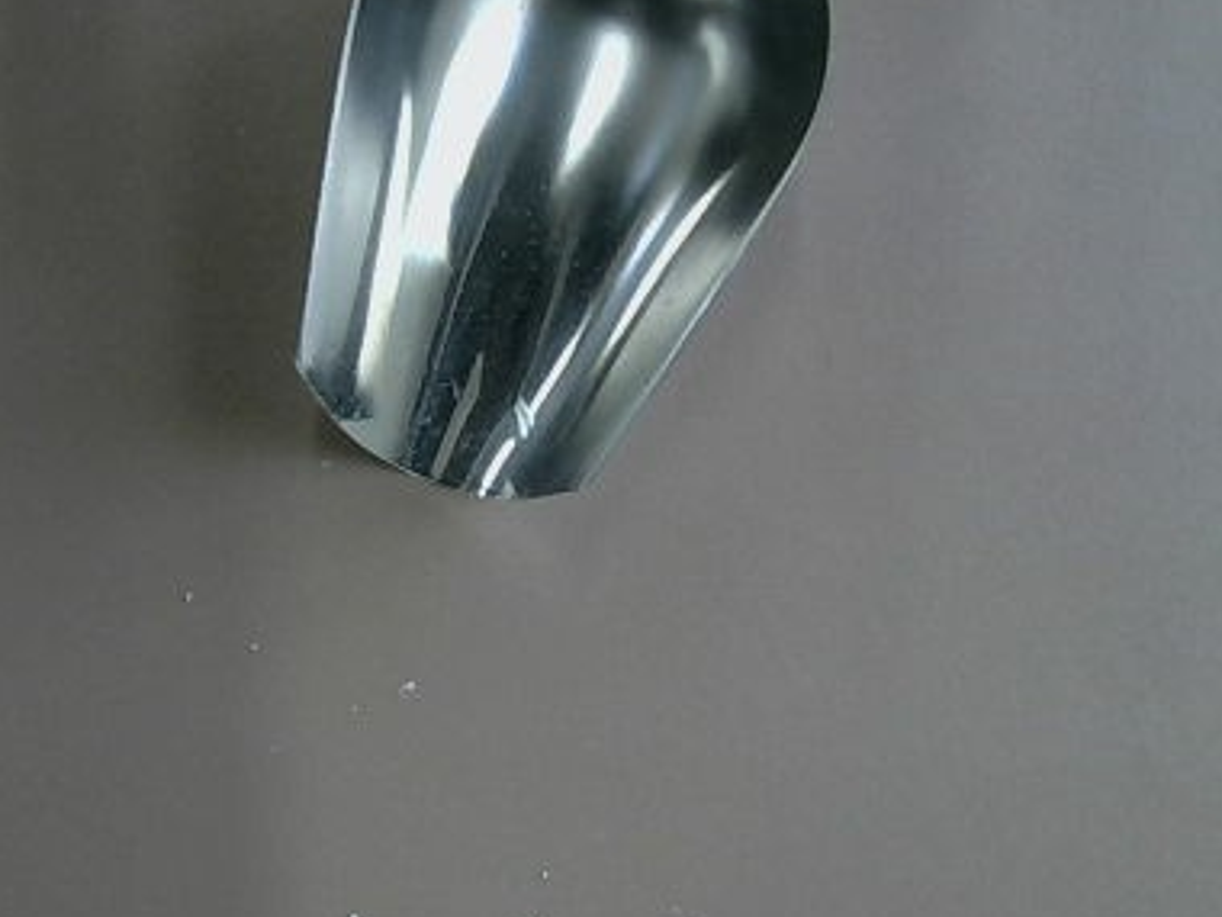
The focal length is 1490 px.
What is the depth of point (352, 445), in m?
0.338
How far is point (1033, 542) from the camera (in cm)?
34.4
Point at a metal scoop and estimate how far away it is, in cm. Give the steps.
Pixel: (593, 24)
Edge pixels: (346, 62), (791, 165)
Size in the image = √((791 − 346)² + (165 − 62)²) = 457 px
Actual size ≈ 9.3 cm
Distance = focal length × actual size / size in the image = 1490 × 9.3 / 457 = 30.3 cm
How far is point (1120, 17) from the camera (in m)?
0.342
